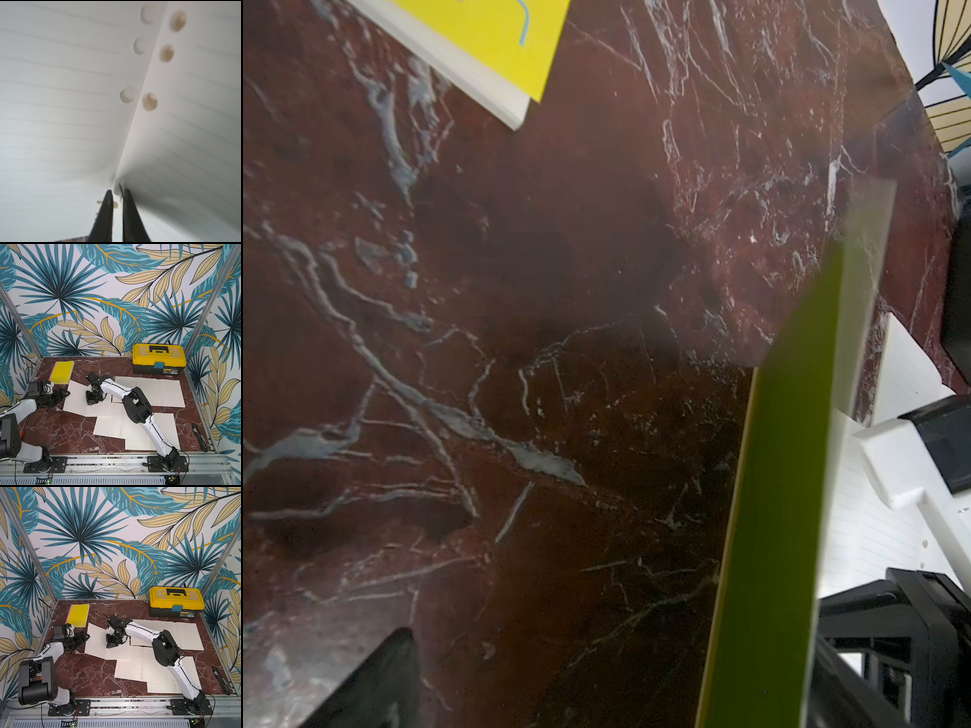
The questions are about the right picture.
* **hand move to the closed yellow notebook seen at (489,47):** left by 3.1cm / up by 11.3cm / forward by 9.1cm
